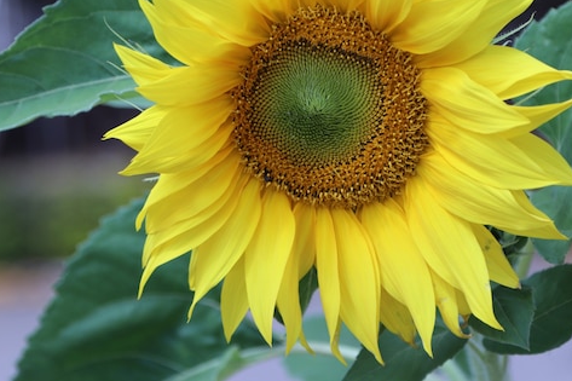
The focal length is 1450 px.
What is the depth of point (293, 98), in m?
0.655
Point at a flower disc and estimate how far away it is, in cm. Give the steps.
Pixel: (329, 111)
Edges: (273, 29), (390, 196)
Size in pixels = sqrt((390 - 273)**2 + (196 - 29)**2) = 204 px
Real size ~ 9.1 cm
Depth = focal length * real size / size in pixels = 1450 * 9.1 / 204 = 64.7 cm
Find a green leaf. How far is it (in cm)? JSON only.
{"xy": [558, 307], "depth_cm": 61.4}
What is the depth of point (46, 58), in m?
0.688
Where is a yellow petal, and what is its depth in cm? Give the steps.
Pixel: (269, 258)
Edges: (266, 341), (278, 191)
Size in pixels = sqrt((278 - 266)**2 + (341 - 191)**2) = 150 px
Real size ~ 6.3 cm
Depth = focal length * real size / size in pixels = 1450 * 6.3 / 150 = 60.9 cm
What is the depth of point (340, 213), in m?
0.640
